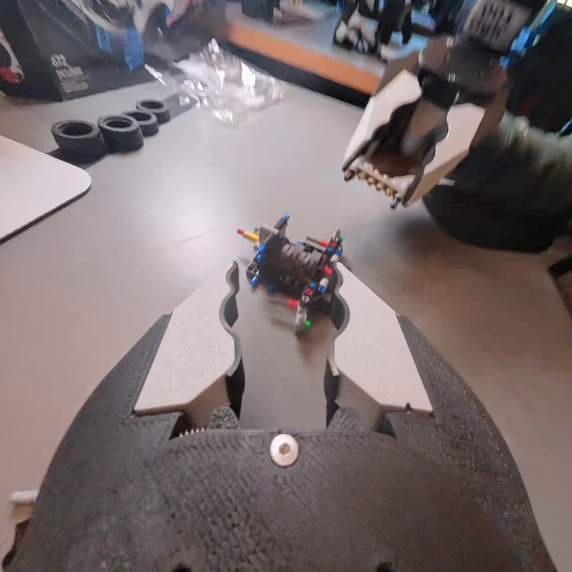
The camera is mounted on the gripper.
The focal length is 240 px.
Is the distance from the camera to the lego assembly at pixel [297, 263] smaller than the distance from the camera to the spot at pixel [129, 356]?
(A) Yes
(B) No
B
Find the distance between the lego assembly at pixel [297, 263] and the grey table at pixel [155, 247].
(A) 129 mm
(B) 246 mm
A
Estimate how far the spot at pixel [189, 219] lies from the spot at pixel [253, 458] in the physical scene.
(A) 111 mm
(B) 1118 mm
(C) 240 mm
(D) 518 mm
C
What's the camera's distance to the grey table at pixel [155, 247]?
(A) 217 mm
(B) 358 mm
A
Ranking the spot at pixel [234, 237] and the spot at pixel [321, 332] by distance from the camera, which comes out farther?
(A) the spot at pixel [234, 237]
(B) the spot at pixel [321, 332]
A
